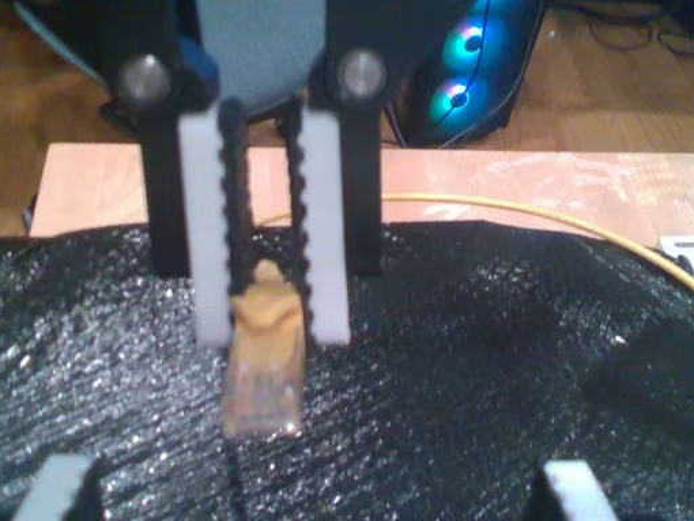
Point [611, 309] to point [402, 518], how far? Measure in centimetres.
19.0 centimetres
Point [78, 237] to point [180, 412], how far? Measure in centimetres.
13.6 centimetres
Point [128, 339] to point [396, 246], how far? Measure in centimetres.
17.2 centimetres
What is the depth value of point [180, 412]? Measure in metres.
0.419 metres
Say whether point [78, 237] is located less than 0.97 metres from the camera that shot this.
yes
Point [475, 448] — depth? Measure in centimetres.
41.9 centimetres
